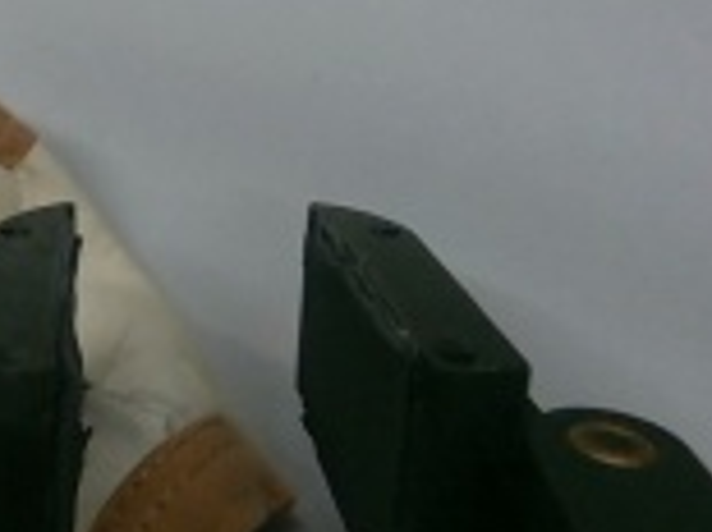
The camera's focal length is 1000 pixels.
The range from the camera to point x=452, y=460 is 75 mm.
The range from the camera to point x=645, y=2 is 154 mm.
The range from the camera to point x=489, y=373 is 74 mm.
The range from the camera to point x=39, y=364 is 69 mm.
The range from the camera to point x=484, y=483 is 75 mm.
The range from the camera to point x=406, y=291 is 83 mm.
